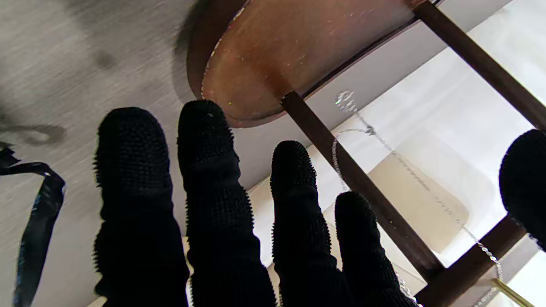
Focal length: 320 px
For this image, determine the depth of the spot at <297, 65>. Maybe 19.3 centimeters.
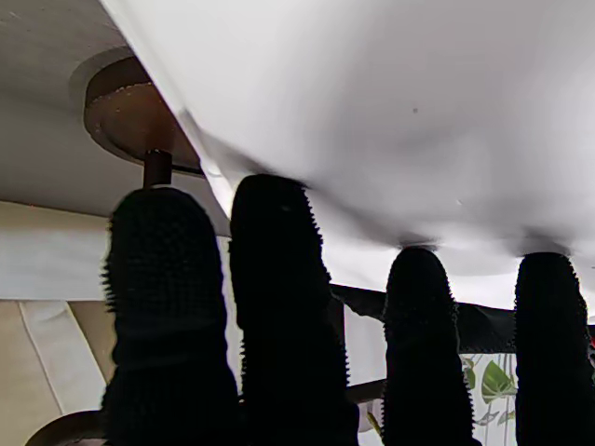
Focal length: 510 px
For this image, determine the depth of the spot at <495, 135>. Maybe 8.7 centimeters.
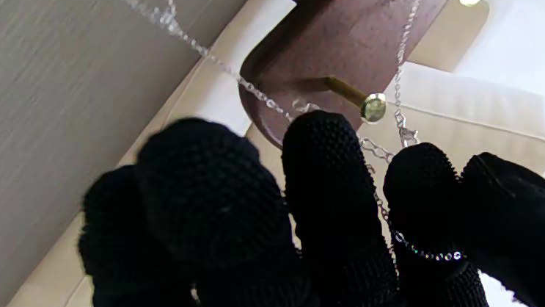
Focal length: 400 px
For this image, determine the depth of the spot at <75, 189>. Maybe 36.4 centimeters.
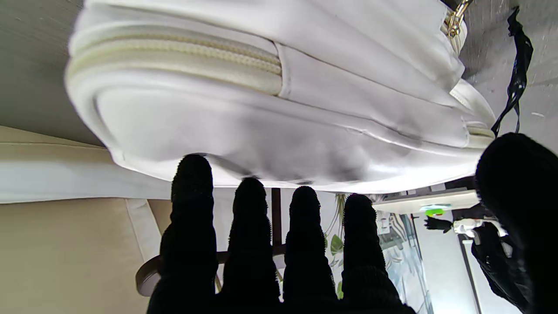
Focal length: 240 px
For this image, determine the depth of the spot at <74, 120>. Maybe 28.8 centimeters.
